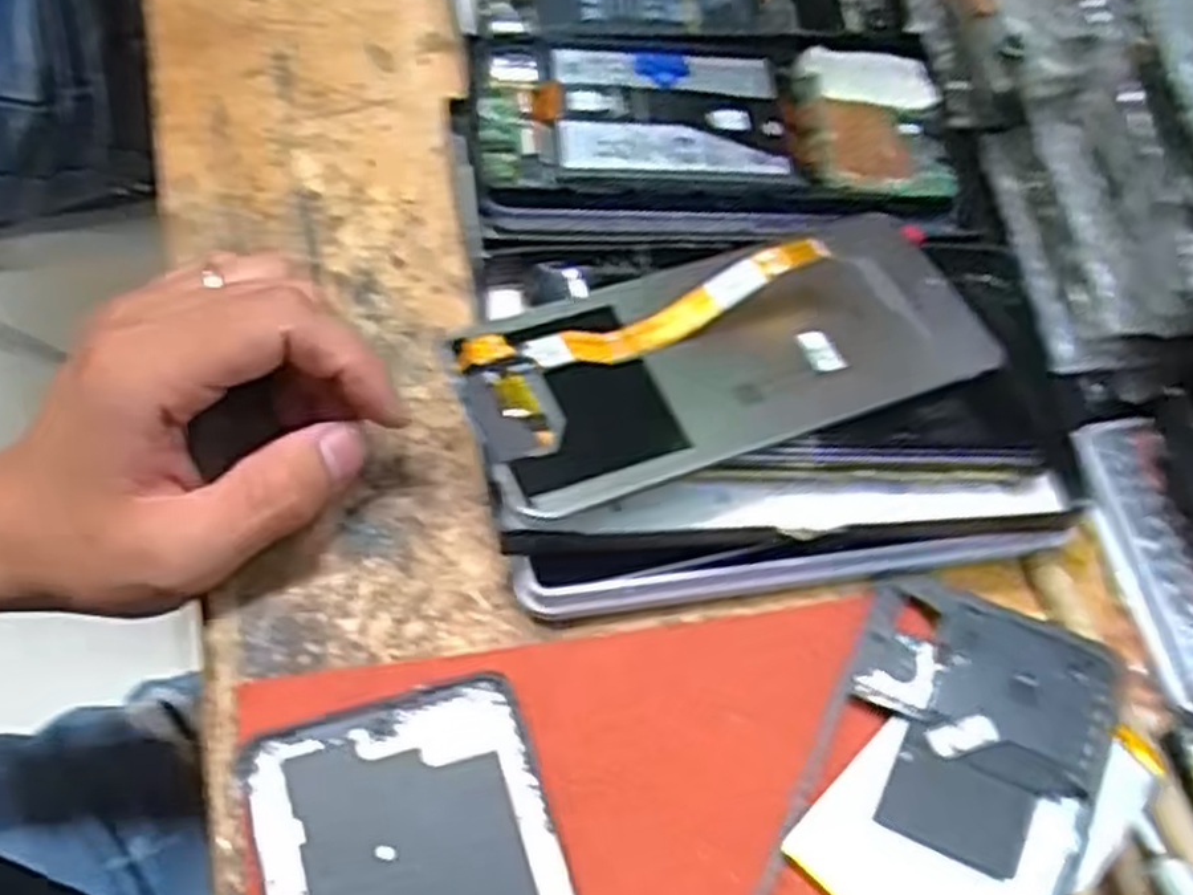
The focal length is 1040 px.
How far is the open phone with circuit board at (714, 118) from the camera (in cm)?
35.2
